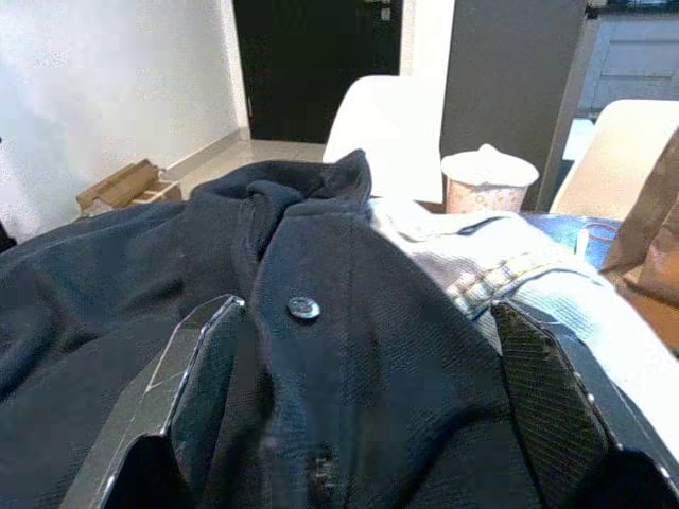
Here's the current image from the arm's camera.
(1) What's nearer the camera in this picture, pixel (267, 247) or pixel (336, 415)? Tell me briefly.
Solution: It looks like pixel (336, 415) is nearer.
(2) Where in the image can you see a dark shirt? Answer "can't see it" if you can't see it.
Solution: (318, 351)
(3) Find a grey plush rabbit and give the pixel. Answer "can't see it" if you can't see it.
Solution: can't see it
